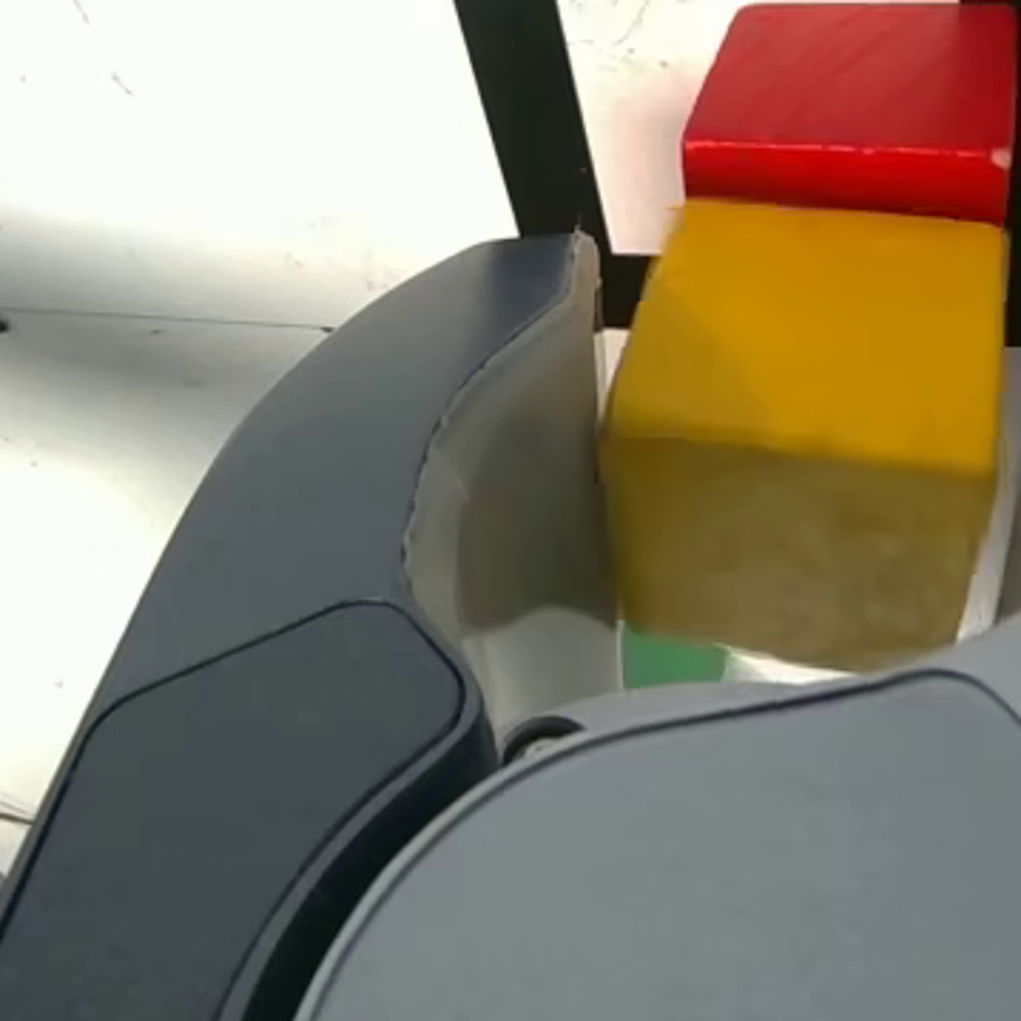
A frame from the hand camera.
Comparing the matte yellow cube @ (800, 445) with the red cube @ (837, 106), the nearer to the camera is the matte yellow cube.
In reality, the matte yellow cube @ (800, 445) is 3.9 cm wide.
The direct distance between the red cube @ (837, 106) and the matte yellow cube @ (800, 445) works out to 5.2 cm.
